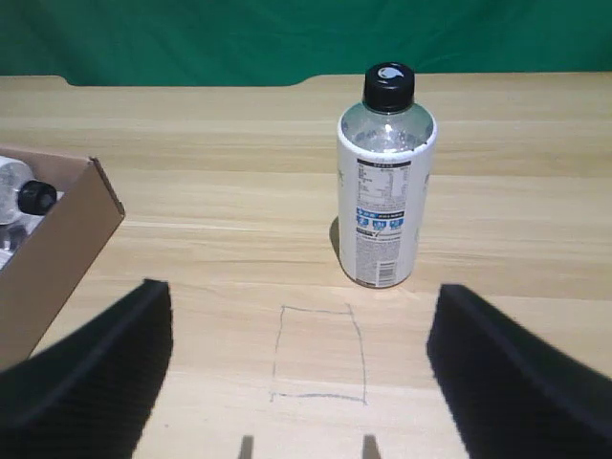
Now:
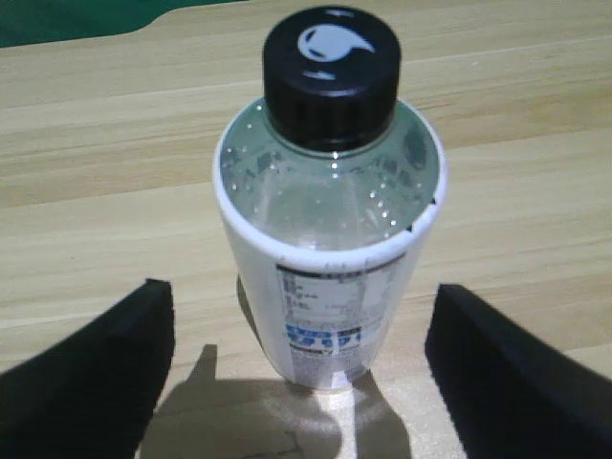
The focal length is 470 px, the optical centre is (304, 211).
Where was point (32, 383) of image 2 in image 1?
on the gripper
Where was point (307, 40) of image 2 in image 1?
[381, 71]
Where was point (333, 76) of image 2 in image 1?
[387, 83]
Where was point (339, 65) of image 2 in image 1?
[390, 79]
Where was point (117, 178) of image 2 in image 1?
[270, 164]
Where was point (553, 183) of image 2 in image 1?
[553, 205]
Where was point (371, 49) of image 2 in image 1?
[402, 76]
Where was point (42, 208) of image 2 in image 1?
[226, 174]
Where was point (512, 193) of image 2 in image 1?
[522, 207]
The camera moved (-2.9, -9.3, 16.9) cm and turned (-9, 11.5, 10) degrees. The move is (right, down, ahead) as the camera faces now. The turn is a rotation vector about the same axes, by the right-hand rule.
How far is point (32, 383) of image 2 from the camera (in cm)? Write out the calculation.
Match in image 1: it moves with the camera, so can't triangulate
Estimated depth ≈ 7.2 cm
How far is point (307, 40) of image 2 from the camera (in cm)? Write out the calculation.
Match in image 1: (381, 71)
Lens distortion: small
Corrected for the turn = (381, 71) rotated by (9, -11.5, -10) degrees = (255, -16)
Disparity in y = -16 - 40 = -56 px
Pixels from centre = -16 - 211 = -227 px
Depth = (focal length · move down - pixels from centre · move ahead) / disparity = (470 · (-9.3) - (-227) · 16.9) / (-56) = (-4371 - (-3836.3)) / (-56) = -534.7 / (-56) = 9.5 cm
